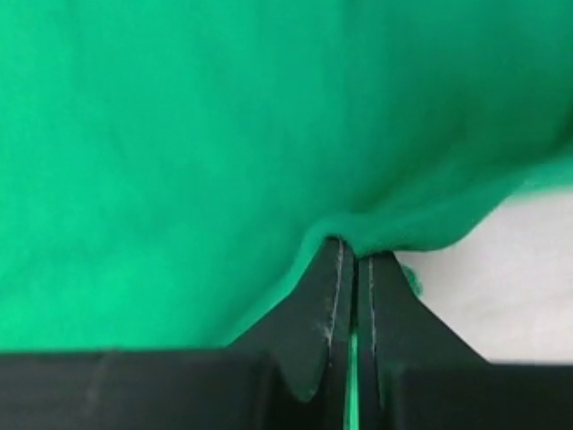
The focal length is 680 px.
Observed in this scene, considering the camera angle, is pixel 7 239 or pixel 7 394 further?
pixel 7 239

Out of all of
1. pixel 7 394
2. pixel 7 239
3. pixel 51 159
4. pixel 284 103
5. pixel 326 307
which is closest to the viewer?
pixel 7 394

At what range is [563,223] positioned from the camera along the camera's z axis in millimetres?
270

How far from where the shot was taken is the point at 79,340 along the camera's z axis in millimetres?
381

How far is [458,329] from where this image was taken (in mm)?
304

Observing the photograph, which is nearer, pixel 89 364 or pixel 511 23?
pixel 89 364

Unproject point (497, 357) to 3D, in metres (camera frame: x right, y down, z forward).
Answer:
(0.095, 0.065, 0.302)

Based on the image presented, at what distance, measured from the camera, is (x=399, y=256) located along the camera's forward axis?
0.989ft

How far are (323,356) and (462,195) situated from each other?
20.5 centimetres

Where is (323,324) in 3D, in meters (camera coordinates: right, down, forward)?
(0.005, 0.015, 0.096)

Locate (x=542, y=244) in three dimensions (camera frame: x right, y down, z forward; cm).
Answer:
(10.7, 1.3, 27.6)

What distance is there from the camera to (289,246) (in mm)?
309

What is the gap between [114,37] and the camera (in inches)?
12.02

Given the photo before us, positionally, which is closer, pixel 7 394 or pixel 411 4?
pixel 7 394

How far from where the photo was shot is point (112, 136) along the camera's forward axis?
1.059 feet

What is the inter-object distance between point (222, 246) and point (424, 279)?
3.68 inches

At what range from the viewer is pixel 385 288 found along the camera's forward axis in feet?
0.365

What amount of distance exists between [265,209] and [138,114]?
72 millimetres

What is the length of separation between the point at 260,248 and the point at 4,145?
14.0cm

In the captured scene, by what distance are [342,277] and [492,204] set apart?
0.569 feet

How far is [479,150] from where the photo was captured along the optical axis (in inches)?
10.60

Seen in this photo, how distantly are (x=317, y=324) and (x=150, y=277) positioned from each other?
0.260 meters

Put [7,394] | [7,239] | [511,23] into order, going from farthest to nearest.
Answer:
[7,239] > [511,23] > [7,394]
